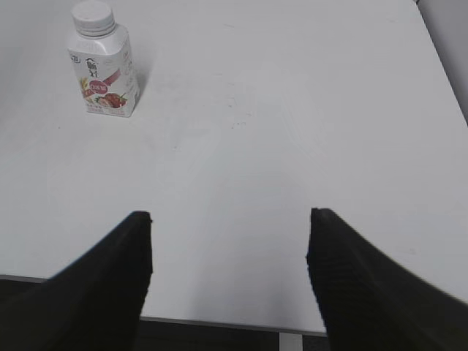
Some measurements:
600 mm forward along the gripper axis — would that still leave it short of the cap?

nope

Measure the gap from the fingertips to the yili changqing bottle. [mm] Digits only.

327

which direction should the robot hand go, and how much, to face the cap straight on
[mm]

left 133, up 56

